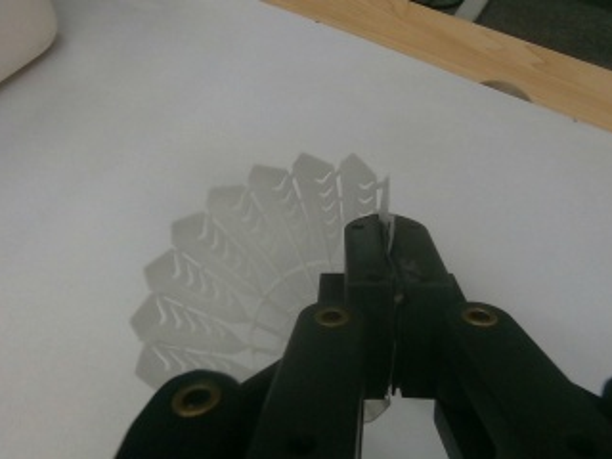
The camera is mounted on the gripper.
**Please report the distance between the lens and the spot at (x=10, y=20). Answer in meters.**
0.265 meters

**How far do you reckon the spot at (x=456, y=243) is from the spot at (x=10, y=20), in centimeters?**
29.7 centimeters

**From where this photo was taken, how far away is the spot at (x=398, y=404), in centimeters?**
19.0 centimeters

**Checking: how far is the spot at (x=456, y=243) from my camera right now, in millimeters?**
229 millimeters

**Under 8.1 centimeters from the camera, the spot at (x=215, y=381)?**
yes

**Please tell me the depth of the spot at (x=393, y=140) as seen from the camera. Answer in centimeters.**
26.4 centimeters

